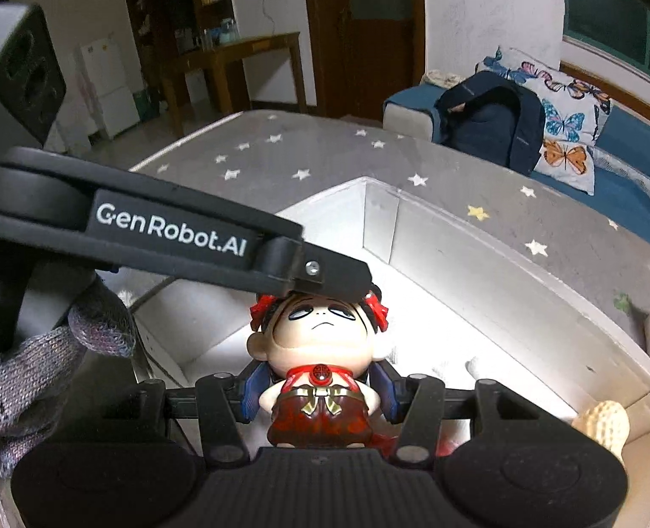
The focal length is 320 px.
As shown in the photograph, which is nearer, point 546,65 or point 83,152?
point 546,65

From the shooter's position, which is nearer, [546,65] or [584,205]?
[584,205]

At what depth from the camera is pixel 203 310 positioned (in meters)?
0.18

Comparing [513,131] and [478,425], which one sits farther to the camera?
[513,131]

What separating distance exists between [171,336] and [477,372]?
19.4cm

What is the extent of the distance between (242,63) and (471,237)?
2.97 m

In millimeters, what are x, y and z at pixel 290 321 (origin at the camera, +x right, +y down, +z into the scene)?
(-13, 22, 121)

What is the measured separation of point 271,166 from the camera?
15.80 inches

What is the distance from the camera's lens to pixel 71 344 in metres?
0.08

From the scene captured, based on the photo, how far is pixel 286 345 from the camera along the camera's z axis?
0.387 feet

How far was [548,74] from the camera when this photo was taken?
38.19 inches

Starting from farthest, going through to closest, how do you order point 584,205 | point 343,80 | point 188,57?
point 343,80 → point 188,57 → point 584,205

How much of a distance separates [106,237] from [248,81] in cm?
301.2

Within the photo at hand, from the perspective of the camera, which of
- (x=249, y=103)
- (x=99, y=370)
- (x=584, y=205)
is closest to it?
(x=99, y=370)

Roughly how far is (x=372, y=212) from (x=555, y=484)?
209 mm

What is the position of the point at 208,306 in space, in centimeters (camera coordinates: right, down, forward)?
(-7.2, 2.6, 18.5)

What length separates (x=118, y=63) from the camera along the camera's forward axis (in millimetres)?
2768

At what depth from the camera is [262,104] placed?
8.488 feet

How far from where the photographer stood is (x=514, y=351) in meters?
0.18

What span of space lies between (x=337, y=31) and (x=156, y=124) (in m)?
2.53

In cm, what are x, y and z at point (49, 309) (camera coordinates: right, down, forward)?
(-9.1, 1.3, 7.4)

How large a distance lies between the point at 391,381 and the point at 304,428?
34 millimetres

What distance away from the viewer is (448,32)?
4.360 feet
